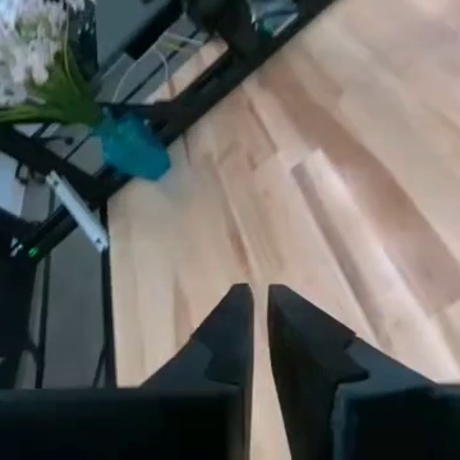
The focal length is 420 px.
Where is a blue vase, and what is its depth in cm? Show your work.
Pixel: (136, 152)
Endpoints: (102, 120), (159, 177)
Span in the image = √((159 − 102)² + (177 − 120)²) = 81 px
Actual span ≈ 12.2 cm
Depth = focal length × actual span / span in the image = 420 × 12.2 / 81 = 63.3 cm
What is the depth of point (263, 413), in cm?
37.8
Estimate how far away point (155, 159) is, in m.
0.642
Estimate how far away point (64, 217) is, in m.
0.790
